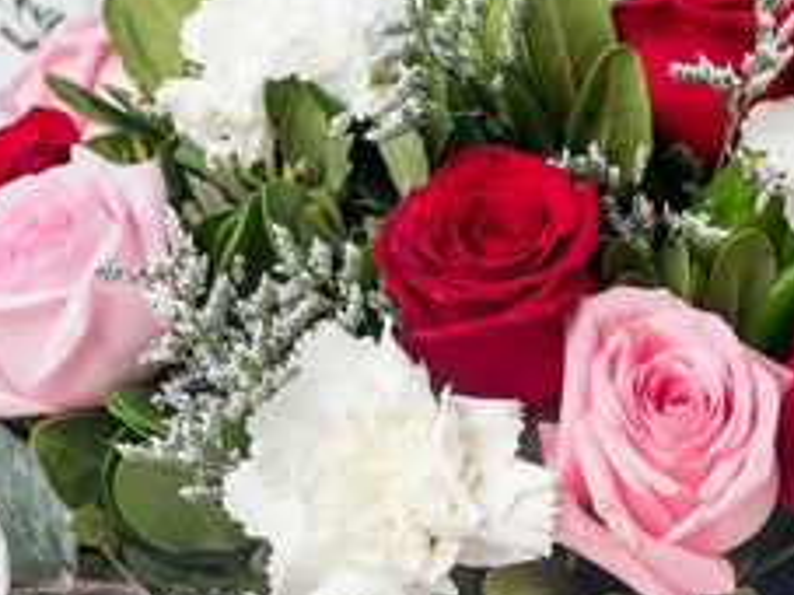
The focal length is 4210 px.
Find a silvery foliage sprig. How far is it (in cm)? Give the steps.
Location: (243, 341)
Opposite edges: (145, 453), (351, 236)
Size in pixels = √((351 − 145)² + (453 − 236)²) = 299 px
Real size ≈ 6.4 cm
Distance = focal length × real size / size in pixels = 4210 × 6.4 / 299 = 90.1 cm
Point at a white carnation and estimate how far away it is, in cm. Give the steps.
Location: (383, 488)
Opposite edges: (225, 484), (554, 495)
Size in pixels = √((554 − 225)² + (495 − 484)²) = 329 px
Real size ≈ 6.9 cm
Distance = focal length × real size / size in pixels = 4210 × 6.9 / 329 = 88.3 cm
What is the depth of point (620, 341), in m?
0.879
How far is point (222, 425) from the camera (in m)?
0.899
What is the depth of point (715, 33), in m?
0.906
